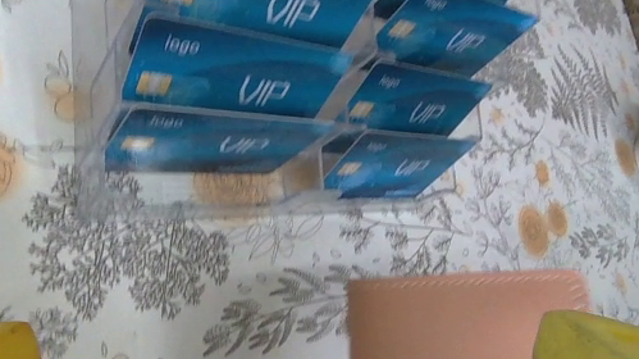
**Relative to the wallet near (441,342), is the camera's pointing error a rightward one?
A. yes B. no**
B

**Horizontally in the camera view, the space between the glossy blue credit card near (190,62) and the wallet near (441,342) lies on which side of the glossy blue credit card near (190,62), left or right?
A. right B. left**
A

